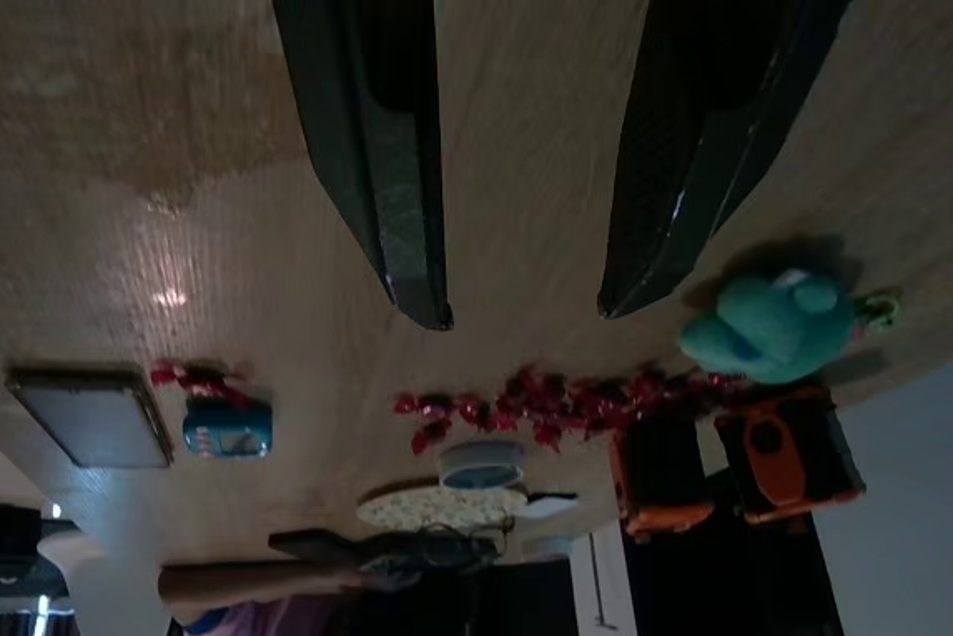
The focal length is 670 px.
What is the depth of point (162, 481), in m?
0.596
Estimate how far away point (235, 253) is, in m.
0.298
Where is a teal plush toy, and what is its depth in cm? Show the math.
Position in the image: (772, 332)
Edges: (681, 340), (855, 317)
Apparent span = sqrt((855 - 681)^2 + (340 - 317)^2) = 176 px
True span: about 9.1 cm
Distance = focal length * true span / apparent span = 670 * 9.1 / 176 = 34.6 cm
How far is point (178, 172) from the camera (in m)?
0.249
